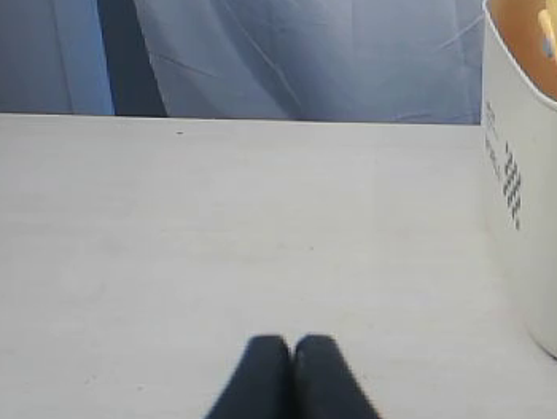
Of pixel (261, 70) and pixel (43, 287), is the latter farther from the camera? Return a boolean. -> false
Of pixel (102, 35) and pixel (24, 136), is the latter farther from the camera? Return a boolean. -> false
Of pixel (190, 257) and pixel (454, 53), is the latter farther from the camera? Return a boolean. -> true
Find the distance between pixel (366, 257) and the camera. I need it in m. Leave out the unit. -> 0.51
